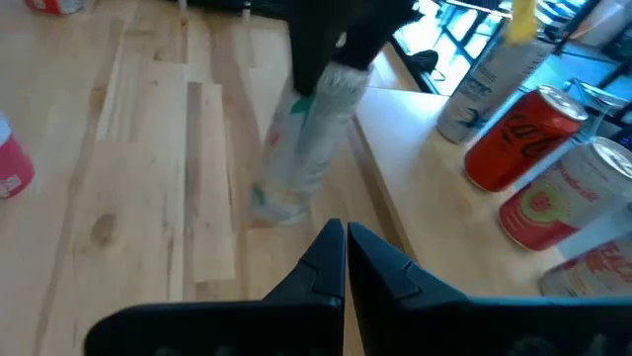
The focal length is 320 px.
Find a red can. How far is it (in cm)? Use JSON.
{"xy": [545, 118], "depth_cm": 31.4}
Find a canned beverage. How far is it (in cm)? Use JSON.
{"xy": [595, 275], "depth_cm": 27.4}
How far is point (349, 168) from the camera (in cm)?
41.9
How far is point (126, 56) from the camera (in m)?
0.427
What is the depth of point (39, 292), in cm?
23.7
